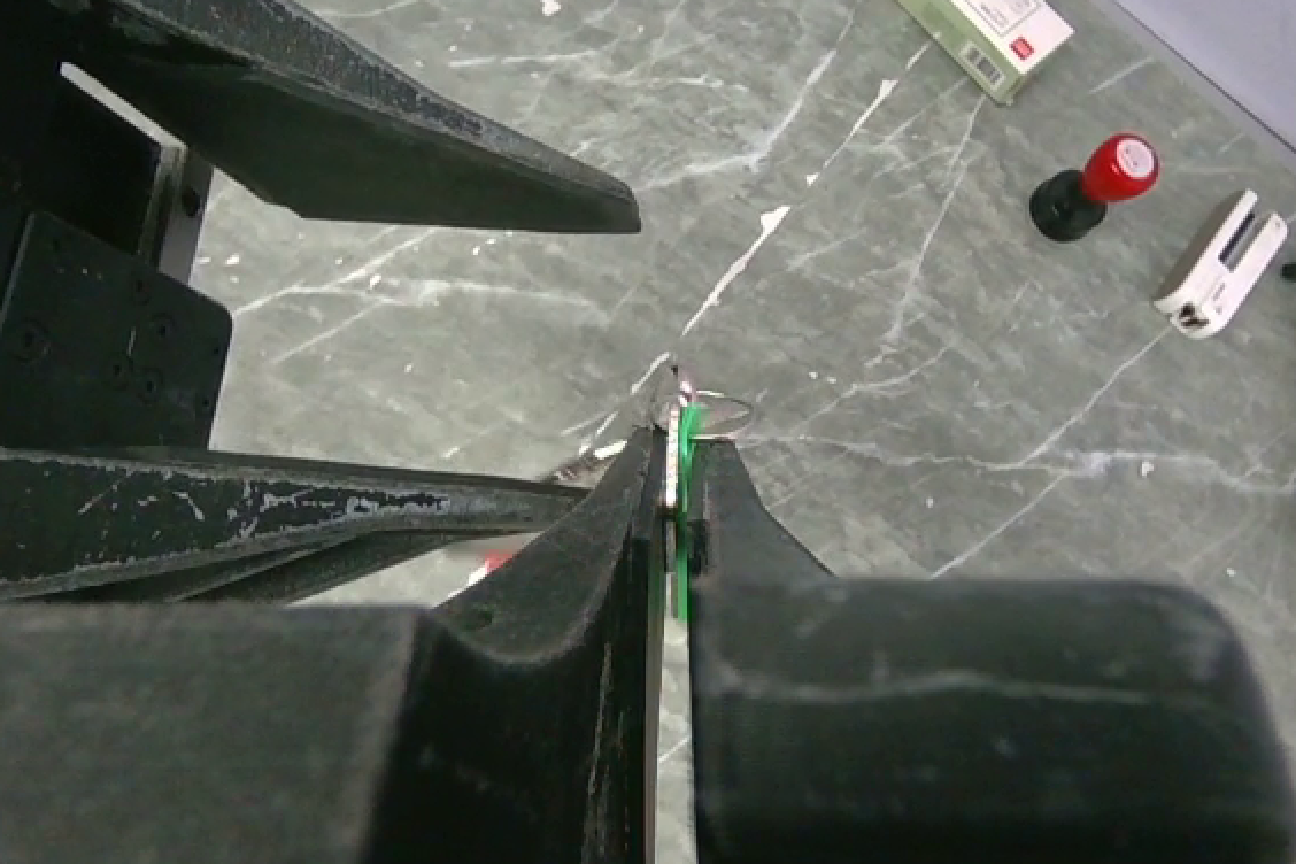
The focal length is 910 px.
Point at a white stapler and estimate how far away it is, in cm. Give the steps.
Location: (1235, 244)
Endpoints: (1177, 329), (1256, 216)
Size in pixels = sqrt((1256 - 1177)^2 + (329 - 216)^2) = 138 px
True size: about 8.9 cm
Depth = focal length * true size / size in pixels = 910 * 8.9 / 138 = 58.7 cm
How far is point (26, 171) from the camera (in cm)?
13.1
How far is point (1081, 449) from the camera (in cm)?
52.0
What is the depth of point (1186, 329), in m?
0.554
